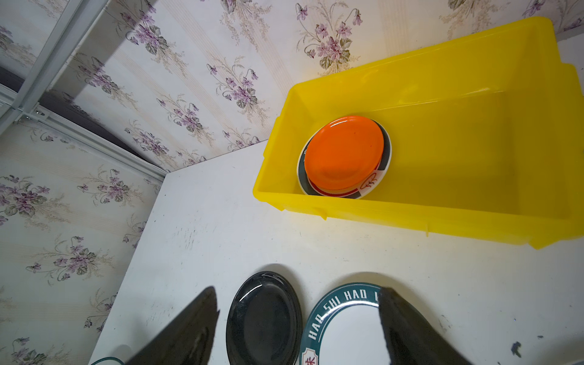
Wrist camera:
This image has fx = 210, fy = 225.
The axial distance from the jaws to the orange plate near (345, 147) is 12.3 in.
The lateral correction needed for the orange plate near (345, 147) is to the right.
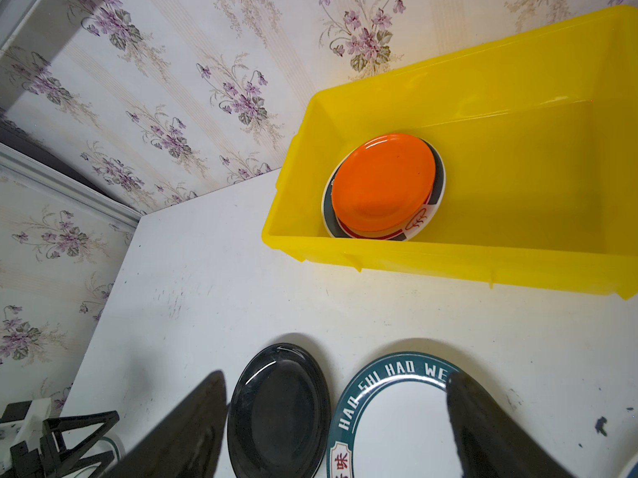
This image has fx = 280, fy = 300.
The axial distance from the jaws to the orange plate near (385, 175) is 12.9 in.
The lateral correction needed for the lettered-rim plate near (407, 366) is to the right.
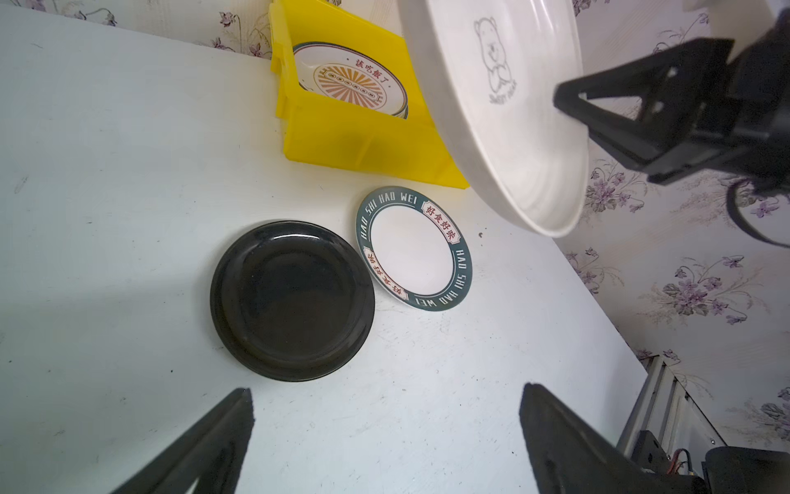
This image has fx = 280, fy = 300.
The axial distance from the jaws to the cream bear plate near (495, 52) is 6.7 in.
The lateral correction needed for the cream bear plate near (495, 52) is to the right.
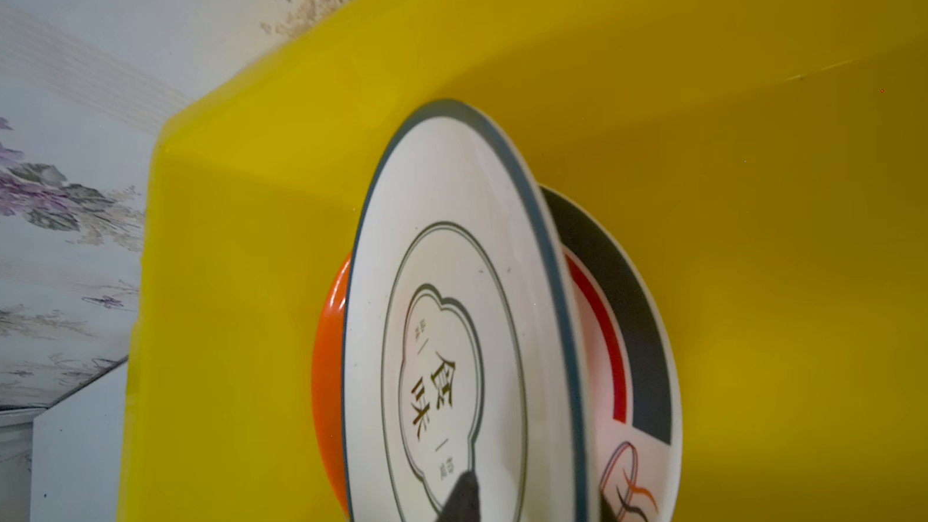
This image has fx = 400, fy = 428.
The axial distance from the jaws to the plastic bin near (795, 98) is 3.3 in.
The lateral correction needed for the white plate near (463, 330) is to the left.
